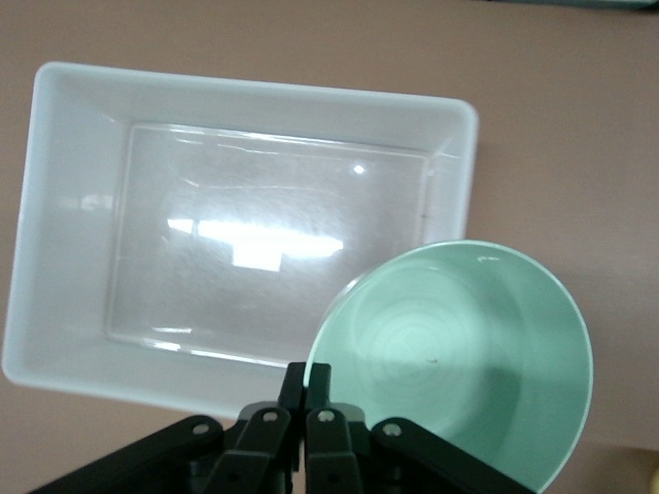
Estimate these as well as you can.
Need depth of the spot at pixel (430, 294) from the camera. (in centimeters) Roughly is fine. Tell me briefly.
The spot at pixel (430, 294) sits 20 centimeters from the camera.

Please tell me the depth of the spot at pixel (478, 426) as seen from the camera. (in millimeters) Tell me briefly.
The depth of the spot at pixel (478, 426) is 193 millimeters.

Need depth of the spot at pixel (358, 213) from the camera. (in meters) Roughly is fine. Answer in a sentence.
Looking through the camera, the spot at pixel (358, 213) is about 0.37 meters away.

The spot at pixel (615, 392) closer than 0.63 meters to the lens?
yes

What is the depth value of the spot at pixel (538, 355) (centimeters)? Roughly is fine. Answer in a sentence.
The spot at pixel (538, 355) is at a depth of 18 centimeters.

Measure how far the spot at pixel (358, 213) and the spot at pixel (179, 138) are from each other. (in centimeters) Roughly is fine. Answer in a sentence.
The direct distance between the spot at pixel (358, 213) and the spot at pixel (179, 138) works out to 19 centimeters.

